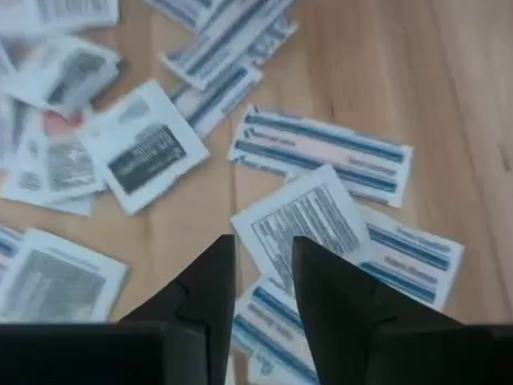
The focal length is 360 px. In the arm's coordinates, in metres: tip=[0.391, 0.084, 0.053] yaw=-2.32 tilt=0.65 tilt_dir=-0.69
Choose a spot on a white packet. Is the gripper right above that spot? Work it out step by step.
White packet: at (262, 253)
Where the gripper would land: (258, 265)
Error right in the image ≈ 0.003 m
Error up in the image ≈ 0.006 m
Image right, in the arm's axes = (cos(yaw), sin(yaw)) = (cos(-2.32), sin(-2.32)) = (-0.681, -0.732)
Image up, in the arm's axes = (-sin(yaw), cos(yaw)) = (0.732, -0.681)
Move = error right × image right + error up × image up = 0.003 × (-0.681, -0.732) + 0.006 × (0.732, -0.681) = (0.002, -0.006) m
Target = tip + move = (0.391, 0.084) + (0.002, -0.006) = (0.393, 0.078) m
Distance to move = √(0.002² + (-0.006)²) = 0.006 m
Lined up (within 0.02 m)? 0.006 < 0.02, so yes
